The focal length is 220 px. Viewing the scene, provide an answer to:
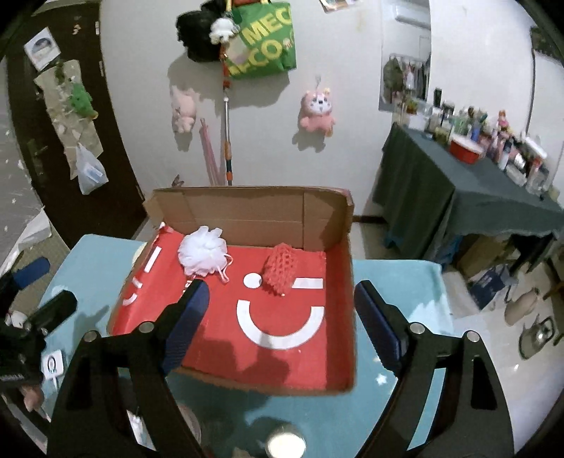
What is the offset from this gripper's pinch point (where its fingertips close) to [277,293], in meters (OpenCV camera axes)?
(-0.005, 0.076, 0.216)

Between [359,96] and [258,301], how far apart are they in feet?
3.56

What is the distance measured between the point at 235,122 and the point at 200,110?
231 mm

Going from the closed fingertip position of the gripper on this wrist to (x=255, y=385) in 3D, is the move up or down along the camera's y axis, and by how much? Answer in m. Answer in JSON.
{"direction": "down", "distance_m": 0.166}

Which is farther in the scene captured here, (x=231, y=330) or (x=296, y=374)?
(x=231, y=330)

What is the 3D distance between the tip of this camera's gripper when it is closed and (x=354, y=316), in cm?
15.5

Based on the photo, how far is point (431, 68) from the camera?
2.330 ft

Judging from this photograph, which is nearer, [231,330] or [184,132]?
[231,330]

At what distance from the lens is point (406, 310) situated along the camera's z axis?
0.977 feet

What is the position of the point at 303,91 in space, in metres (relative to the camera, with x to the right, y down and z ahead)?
(0.119, -0.686, 0.967)

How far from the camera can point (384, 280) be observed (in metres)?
0.35

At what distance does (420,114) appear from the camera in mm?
864

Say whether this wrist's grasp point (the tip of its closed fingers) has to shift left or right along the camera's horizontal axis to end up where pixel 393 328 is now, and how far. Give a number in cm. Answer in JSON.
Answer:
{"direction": "right", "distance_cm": 4.2}

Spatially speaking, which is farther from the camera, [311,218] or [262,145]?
[262,145]

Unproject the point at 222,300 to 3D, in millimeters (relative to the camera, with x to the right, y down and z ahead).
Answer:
(-94, 125, 336)

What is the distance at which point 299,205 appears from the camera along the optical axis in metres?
0.34

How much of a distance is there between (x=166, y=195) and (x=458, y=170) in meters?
0.90

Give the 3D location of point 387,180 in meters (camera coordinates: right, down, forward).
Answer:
(0.602, -0.247, 1.096)

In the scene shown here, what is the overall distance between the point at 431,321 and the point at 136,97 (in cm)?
172.5

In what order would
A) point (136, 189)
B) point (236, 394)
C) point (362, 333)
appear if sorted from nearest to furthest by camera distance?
point (236, 394)
point (362, 333)
point (136, 189)

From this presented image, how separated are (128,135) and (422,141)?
1.82 meters

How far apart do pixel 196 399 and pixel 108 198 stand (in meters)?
1.51

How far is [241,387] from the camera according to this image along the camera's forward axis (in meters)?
0.20

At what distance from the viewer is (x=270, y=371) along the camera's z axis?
0.25m

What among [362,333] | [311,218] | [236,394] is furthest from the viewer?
[311,218]

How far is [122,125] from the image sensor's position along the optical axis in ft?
3.80

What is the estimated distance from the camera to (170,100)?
1.04 metres
